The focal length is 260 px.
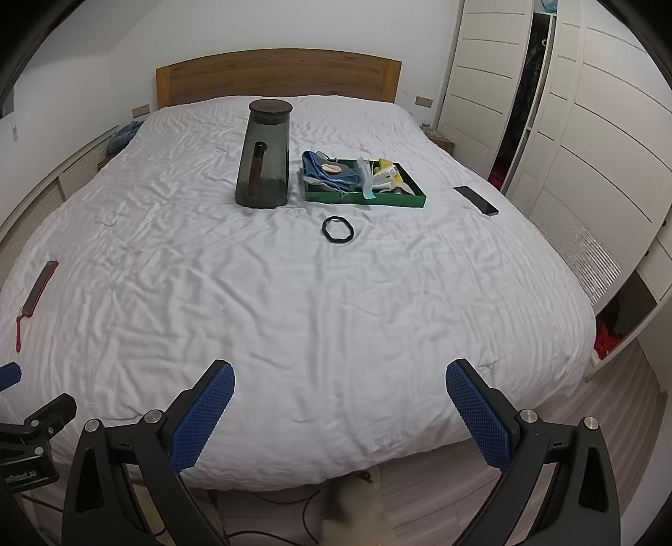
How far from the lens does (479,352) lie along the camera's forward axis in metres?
0.370

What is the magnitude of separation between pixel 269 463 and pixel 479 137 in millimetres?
2065

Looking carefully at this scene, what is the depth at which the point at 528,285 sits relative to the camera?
485mm

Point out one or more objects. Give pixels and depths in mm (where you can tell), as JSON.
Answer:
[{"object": "black loop-shaped hair band", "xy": [338, 229]}, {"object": "wide white quilted bed cover", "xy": [294, 294], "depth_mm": 399}, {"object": "dark round lid", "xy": [270, 107], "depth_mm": 441}, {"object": "crumpled blue cloth", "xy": [332, 172], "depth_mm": 608}, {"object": "shallow green rectangular tray", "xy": [359, 198], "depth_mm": 602}, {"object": "black phone", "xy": [477, 200], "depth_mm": 718}]

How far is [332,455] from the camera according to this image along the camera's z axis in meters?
0.314

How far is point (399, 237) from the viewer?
0.529 metres

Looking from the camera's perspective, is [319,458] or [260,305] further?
[260,305]

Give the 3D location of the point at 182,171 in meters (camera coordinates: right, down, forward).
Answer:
(-0.508, -0.375, 0.687)

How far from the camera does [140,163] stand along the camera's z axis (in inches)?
29.79

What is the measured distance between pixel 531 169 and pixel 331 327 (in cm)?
163.7

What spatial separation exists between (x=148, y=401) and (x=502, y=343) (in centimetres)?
56.7

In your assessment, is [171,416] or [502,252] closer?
[171,416]

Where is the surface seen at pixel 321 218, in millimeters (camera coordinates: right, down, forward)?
(-35, -145, 544)

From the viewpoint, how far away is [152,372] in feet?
0.941

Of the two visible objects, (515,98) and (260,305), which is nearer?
(260,305)

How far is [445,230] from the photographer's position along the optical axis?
57.6cm

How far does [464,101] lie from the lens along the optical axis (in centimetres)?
144.3

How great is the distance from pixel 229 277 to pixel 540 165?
170.1cm
